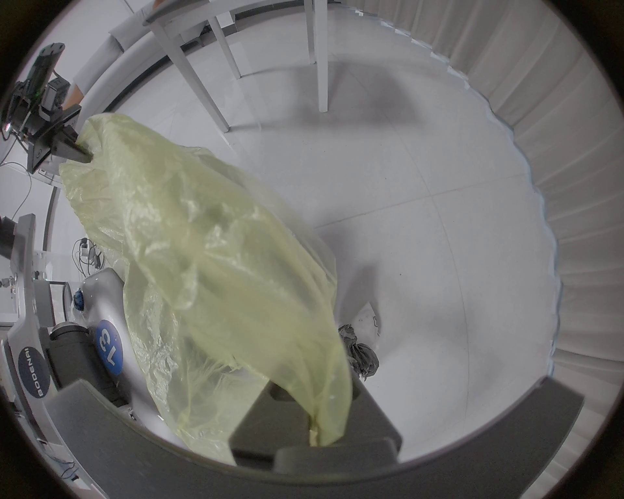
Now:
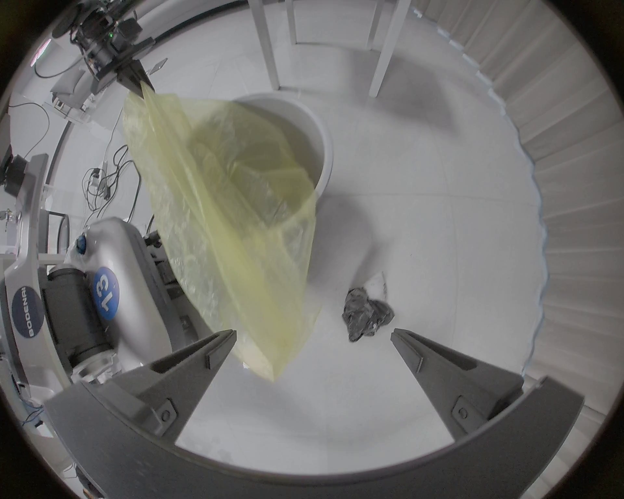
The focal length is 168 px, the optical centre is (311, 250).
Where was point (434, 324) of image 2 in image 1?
[443, 339]
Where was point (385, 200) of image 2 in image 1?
[359, 222]
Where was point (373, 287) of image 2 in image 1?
[362, 323]
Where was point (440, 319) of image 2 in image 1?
[448, 333]
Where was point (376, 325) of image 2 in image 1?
[362, 374]
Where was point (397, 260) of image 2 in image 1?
[386, 284]
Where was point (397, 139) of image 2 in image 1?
[360, 150]
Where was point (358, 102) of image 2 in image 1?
[311, 121]
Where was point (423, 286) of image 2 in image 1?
[421, 304]
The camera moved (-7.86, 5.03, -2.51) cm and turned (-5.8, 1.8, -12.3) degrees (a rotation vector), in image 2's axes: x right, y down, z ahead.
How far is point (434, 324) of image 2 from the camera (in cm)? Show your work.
In image 1: (443, 339)
Lens distortion: too large to triangulate
Estimated depth ≈ 40.8 cm
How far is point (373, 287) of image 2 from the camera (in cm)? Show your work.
In image 1: (362, 323)
Lens distortion: small
Corrected for the turn = (362, 323) rotated by (5.8, -1.8, 12.3) degrees = (340, 311)
Parallax in x = 340 - 373 = -33 px
Pixels from centre = 340 - 311 = 29 px
Depth = (focal length * move right - pixels from centre * move ahead) / parallax = (168 * (-7.86) - 29 * (-2.51)) / (-33) = (-1320.48 - (-72.79)) / (-33) = -1247.69 / (-33) = 37.8 cm
